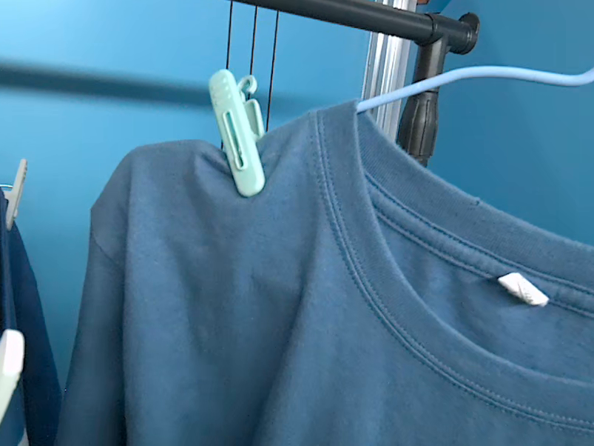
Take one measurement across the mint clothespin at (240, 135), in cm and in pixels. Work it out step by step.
True span: about 5.7 cm
Opposite edges: (230, 70), (251, 195)
Span in pixels = sqrt((251 - 230)^2 + (195 - 70)^2) = 127 px
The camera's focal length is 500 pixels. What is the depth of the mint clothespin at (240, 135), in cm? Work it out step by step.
Distance = focal length * true span / span in pixels = 500 * 5.7 / 127 = 22.4 cm
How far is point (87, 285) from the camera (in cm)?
28.2
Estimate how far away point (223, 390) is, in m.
0.26
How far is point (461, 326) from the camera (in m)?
0.21
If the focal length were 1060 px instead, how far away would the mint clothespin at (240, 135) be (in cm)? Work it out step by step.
Distance = focal length * true span / span in pixels = 1060 * 5.7 / 127 = 47.6 cm
